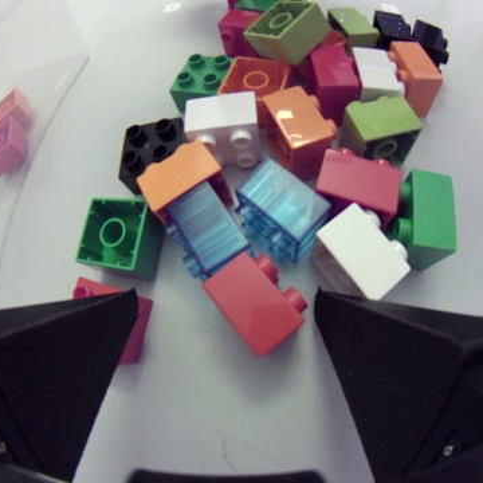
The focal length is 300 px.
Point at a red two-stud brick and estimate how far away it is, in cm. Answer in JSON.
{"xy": [254, 305], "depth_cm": 9.6}
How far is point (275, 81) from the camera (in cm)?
15.1
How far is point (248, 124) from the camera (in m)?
0.123
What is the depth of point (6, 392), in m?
0.037
